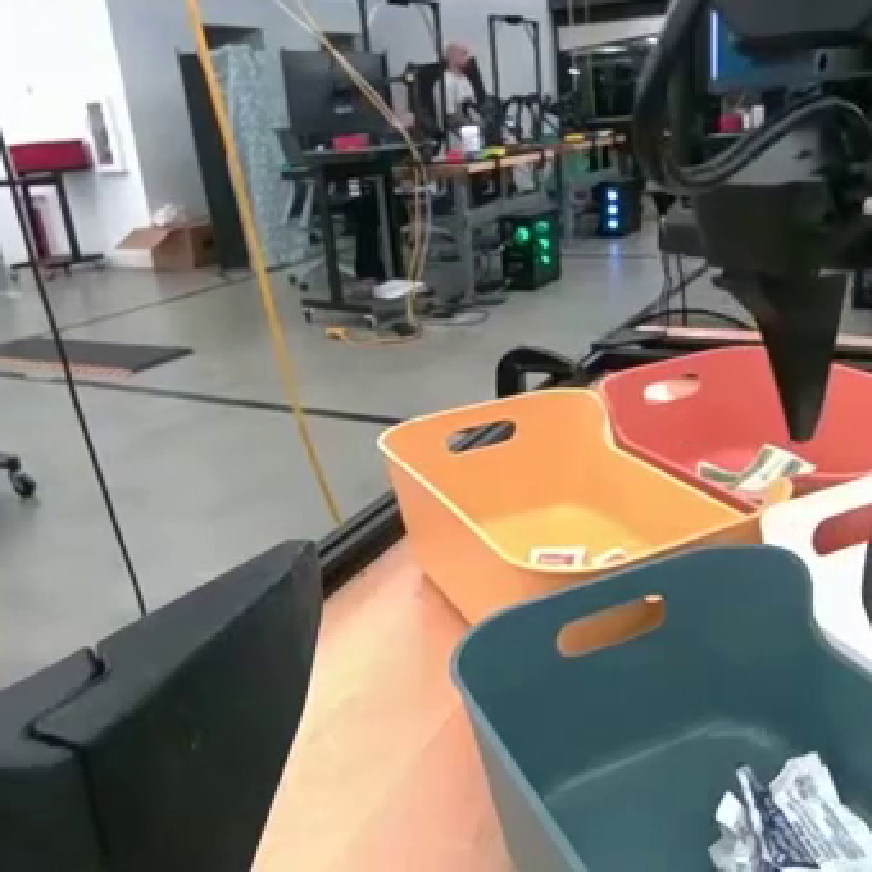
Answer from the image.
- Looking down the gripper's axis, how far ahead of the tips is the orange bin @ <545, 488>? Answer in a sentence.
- The forward offset of the orange bin @ <545, 488> from the gripper's fingertips along the approach axis is 39.7 centimetres.
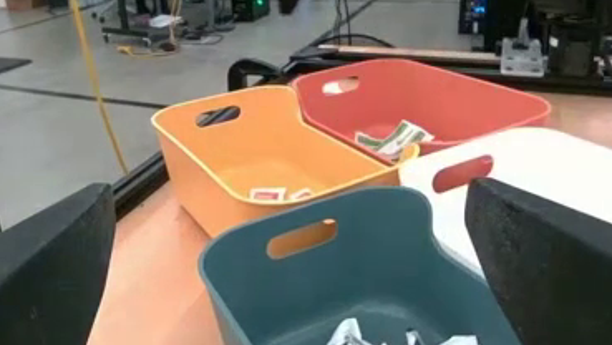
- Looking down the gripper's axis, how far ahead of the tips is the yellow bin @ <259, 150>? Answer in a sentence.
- The forward offset of the yellow bin from the gripper's fingertips along the approach axis is 39.8 centimetres.
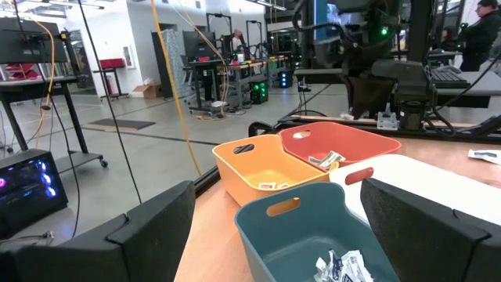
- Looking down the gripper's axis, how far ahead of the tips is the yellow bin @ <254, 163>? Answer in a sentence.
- The forward offset of the yellow bin from the gripper's fingertips along the approach axis is 39.1 centimetres.
